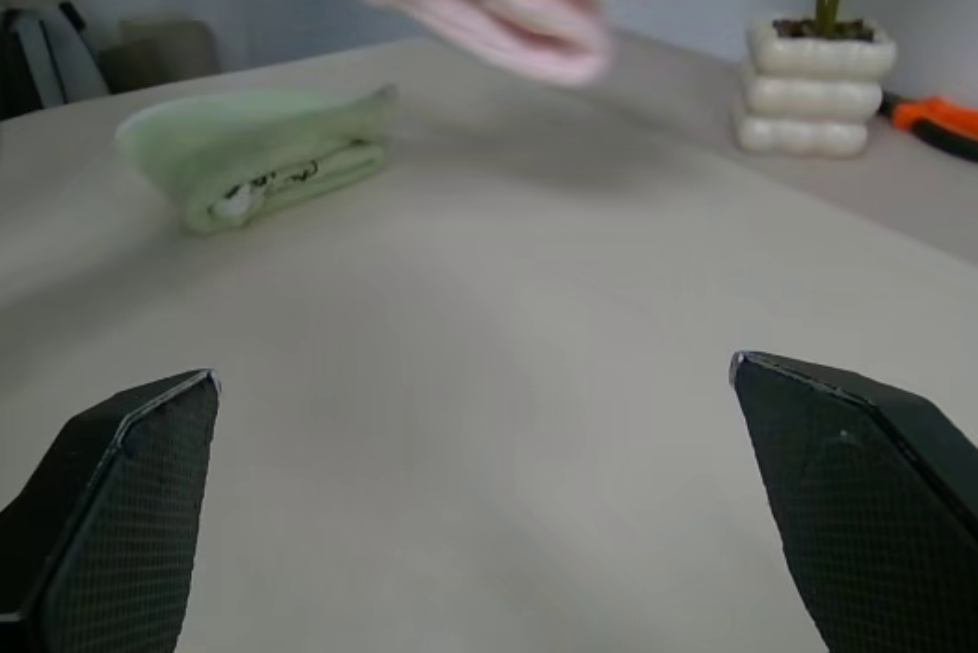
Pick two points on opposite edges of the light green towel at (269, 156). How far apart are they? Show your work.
Actual span ≈ 16.0 cm
Edge pixels: (143, 171), (385, 143)
Apparent span = √((385 − 143)² + (171 − 143)²) = 244 px
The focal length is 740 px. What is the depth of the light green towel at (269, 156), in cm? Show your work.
Depth = focal length × actual span ÷ apparent span = 740 × 16.0 ÷ 244 = 48.5 cm
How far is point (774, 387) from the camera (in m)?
0.091
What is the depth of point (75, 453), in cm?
6.9
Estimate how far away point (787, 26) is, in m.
0.523
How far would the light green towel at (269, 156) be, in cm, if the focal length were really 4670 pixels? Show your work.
Depth = focal length × actual span ÷ apparent span = 4670 × 16.0 ÷ 244 = 306.2 cm
